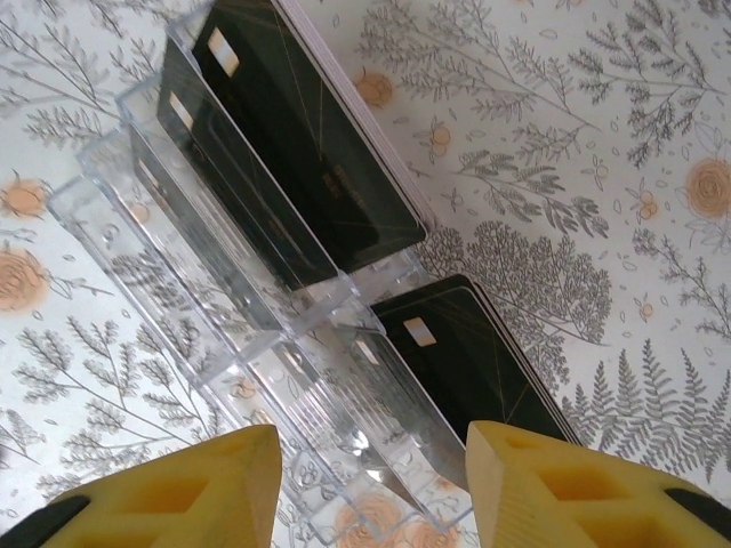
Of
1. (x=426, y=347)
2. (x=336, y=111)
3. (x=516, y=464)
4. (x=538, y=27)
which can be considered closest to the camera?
(x=516, y=464)

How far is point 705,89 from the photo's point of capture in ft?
0.948

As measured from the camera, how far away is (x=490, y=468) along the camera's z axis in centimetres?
7.8

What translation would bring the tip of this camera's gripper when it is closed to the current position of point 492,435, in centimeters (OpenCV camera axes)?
(2.2, -0.6, -1.2)

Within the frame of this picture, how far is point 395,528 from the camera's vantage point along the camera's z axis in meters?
0.249

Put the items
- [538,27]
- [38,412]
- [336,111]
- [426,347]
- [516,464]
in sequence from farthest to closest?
[538,27] > [38,412] > [426,347] > [336,111] > [516,464]

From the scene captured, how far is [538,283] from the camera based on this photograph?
266 mm

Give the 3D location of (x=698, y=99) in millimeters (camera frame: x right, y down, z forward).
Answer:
(215, -114, 288)

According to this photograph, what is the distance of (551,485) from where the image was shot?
7.1cm

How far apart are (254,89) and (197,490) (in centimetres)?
11.1

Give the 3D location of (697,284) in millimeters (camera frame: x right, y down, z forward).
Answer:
(219, 7, 294)

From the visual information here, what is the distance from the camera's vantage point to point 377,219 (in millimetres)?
136

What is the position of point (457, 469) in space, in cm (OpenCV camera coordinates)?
(3.5, 7.8, 17.7)

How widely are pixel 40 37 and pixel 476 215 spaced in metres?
0.230

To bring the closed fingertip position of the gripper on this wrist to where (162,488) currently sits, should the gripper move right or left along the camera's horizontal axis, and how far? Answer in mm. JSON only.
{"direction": "left", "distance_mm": 34}

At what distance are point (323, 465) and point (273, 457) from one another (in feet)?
0.541

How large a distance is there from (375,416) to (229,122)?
17.1 cm

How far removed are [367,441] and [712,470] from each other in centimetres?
24.8

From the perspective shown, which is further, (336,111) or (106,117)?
(106,117)

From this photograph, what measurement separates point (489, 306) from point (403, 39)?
0.576 ft

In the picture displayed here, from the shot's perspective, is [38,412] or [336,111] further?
[38,412]

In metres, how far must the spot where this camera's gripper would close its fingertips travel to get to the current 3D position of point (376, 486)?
0.175

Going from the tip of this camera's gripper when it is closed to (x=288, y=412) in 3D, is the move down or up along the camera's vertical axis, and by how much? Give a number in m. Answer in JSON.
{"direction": "down", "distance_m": 0.037}

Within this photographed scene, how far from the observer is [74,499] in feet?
0.209

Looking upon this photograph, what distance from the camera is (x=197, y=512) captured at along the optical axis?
2.37 inches

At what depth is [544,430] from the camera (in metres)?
0.146

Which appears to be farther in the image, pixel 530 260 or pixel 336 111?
pixel 530 260
